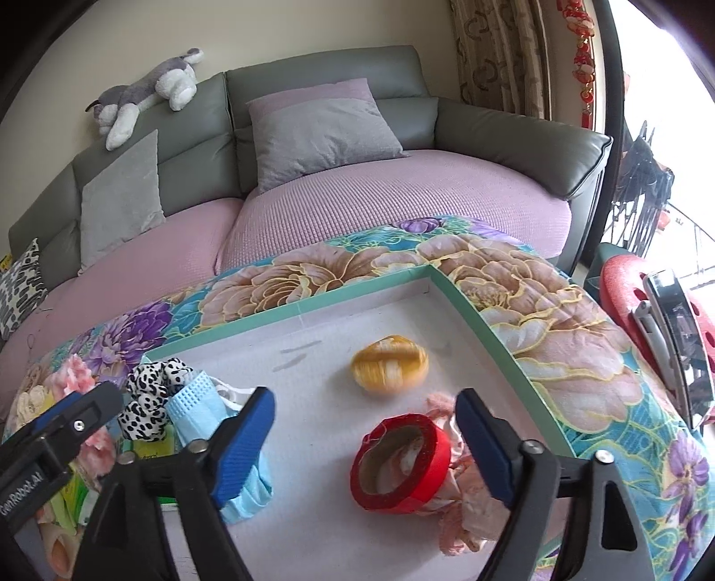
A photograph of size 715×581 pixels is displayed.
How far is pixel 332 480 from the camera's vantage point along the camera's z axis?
0.477 feet

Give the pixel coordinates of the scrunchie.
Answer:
(151, 398)

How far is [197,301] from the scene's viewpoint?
0.303 meters

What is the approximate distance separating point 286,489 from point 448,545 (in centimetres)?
10.2

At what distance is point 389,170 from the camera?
562 mm

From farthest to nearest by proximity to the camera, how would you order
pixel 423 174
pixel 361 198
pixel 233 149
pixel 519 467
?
pixel 233 149, pixel 423 174, pixel 361 198, pixel 519 467

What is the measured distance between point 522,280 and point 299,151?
0.617m

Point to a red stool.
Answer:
[621, 299]

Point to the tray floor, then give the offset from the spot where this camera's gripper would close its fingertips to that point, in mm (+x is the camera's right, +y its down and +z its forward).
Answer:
[313,348], offset (-41, -10, 92)

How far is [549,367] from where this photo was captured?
163 mm

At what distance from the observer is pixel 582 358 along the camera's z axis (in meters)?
0.158

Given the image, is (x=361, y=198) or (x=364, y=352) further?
(x=361, y=198)

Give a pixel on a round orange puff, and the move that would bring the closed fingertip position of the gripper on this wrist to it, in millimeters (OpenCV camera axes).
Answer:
(389, 364), offset (17, -4, 51)

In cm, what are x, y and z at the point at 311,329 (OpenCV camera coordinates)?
(-4.4, 1.2, 23.4)

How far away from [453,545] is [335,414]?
114mm

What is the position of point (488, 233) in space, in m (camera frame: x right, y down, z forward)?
(0.167, -0.108, 0.324)

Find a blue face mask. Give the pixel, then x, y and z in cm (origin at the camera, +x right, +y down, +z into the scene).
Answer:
[210, 411], at (-7.9, 5.0, 12.1)

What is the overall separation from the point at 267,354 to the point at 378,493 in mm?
150

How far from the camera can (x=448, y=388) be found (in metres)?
0.179

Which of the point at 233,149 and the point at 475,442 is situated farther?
the point at 233,149

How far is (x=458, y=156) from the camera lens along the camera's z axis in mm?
653

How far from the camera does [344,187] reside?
1.699 feet

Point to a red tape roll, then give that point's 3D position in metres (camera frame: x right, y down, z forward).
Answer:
(399, 460), at (0.021, 0.081, 0.138)
